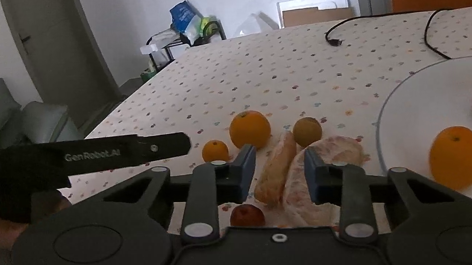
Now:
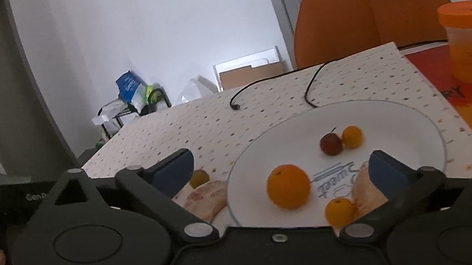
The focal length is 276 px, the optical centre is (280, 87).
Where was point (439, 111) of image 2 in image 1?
out of view
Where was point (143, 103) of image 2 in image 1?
[197, 35]
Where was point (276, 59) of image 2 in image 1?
[345, 4]
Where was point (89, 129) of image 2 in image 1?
[136, 59]
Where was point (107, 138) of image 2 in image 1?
[154, 68]
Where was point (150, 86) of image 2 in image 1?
[205, 18]
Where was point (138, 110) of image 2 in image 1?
[190, 42]
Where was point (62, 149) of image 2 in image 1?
[105, 78]
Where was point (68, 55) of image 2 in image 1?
out of view
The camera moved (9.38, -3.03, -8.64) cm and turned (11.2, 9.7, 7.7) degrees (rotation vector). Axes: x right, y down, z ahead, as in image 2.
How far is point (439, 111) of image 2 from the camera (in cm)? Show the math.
Match in image 1: out of view, so can't triangulate
Estimated depth: about 29.7 cm
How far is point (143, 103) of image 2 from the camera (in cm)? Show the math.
Match in image 1: (197, 35)
Lens distortion: too large to triangulate
Estimated depth: about 185.5 cm
